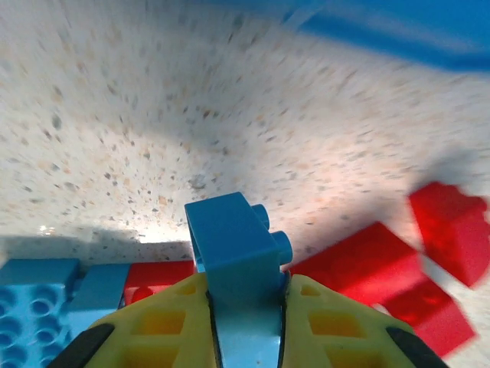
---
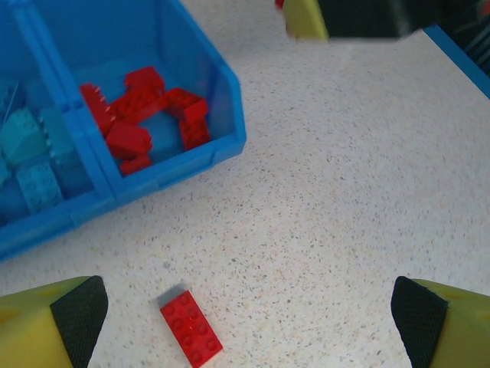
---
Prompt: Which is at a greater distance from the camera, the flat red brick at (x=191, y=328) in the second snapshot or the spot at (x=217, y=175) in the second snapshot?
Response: spot at (x=217, y=175) in the second snapshot

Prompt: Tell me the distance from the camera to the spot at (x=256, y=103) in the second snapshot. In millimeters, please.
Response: 439

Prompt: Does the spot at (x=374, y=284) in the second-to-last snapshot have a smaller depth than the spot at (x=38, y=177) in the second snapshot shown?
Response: Yes.

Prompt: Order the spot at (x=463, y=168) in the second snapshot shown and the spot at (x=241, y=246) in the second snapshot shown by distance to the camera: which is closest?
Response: spot at (x=241, y=246) in the second snapshot shown

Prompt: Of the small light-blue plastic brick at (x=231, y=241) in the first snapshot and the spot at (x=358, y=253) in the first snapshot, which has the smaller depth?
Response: small light-blue plastic brick at (x=231, y=241) in the first snapshot

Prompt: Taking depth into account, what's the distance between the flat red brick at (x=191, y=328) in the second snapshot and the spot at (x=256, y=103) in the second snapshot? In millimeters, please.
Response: 308

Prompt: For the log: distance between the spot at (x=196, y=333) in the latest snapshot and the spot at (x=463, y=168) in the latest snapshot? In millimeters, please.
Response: 463

